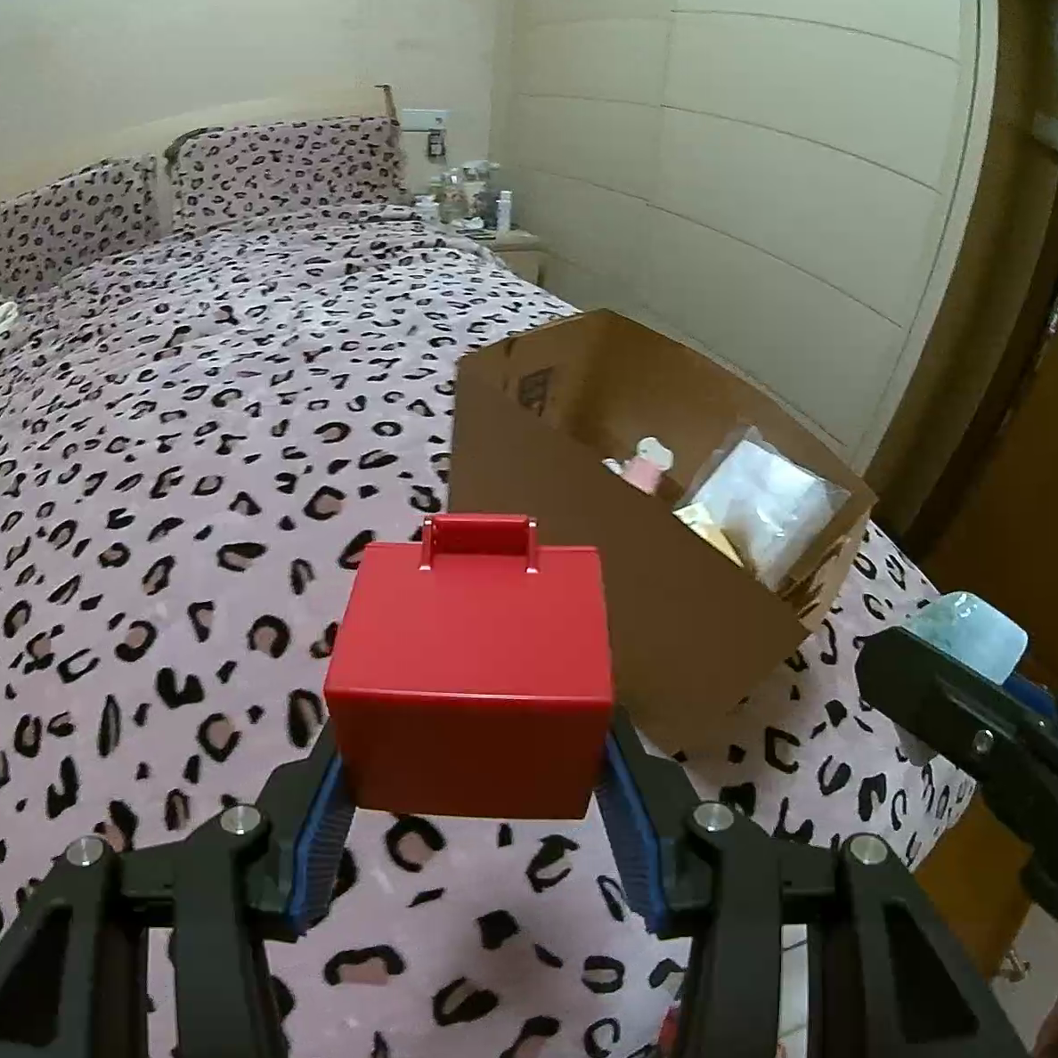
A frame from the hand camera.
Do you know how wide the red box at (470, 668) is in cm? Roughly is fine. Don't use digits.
five centimetres

